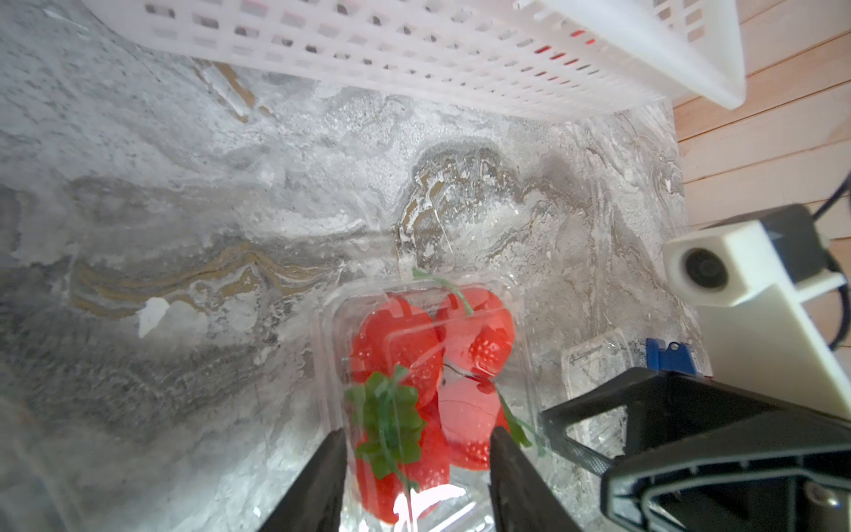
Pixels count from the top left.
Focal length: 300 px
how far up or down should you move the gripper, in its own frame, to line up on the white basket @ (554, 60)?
The gripper should go 106 millimetres up.

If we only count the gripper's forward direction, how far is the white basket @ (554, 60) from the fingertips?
The white basket @ (554, 60) is 84 millimetres ahead.

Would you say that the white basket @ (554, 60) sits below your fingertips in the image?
No.

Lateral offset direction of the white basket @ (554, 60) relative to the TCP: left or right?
From what I can see, right.

